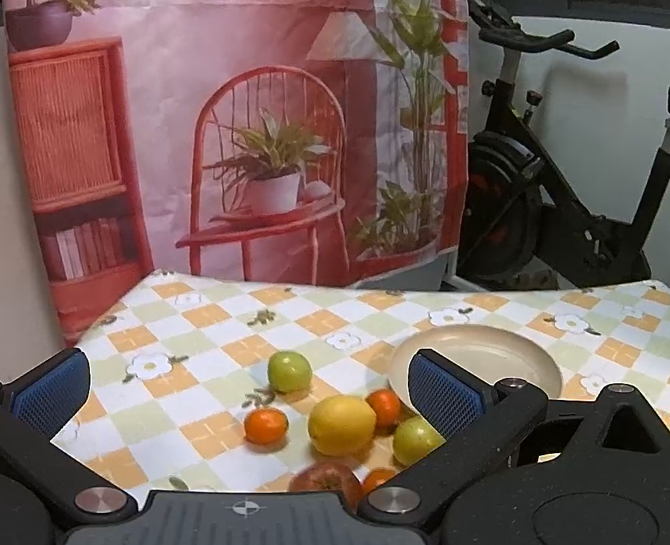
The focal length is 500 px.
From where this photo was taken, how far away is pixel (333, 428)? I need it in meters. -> 0.419
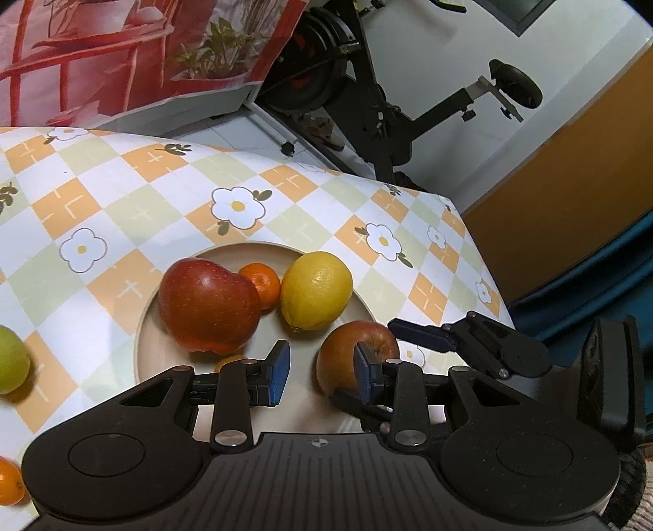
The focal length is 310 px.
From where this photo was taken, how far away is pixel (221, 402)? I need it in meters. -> 0.077
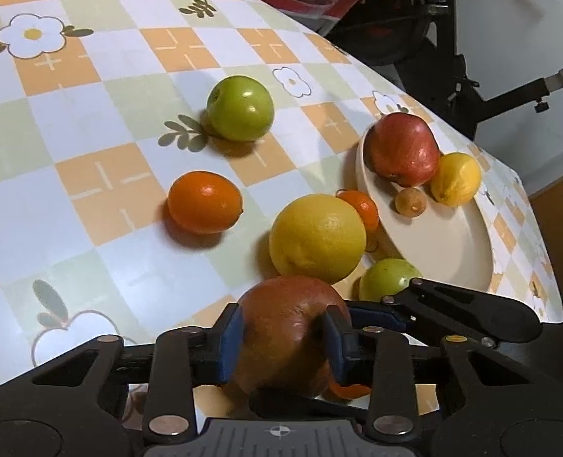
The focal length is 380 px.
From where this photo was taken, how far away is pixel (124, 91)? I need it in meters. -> 0.232
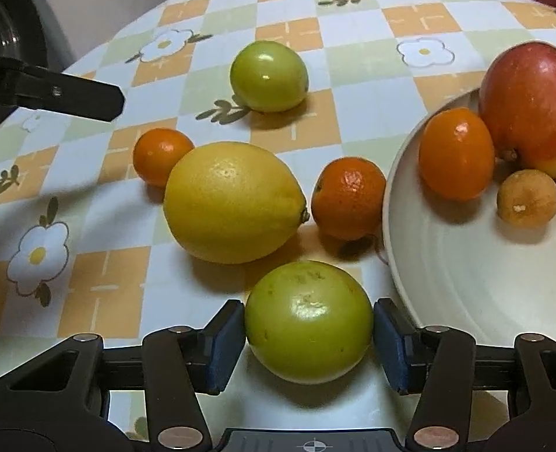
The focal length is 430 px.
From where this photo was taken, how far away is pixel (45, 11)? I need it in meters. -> 1.056
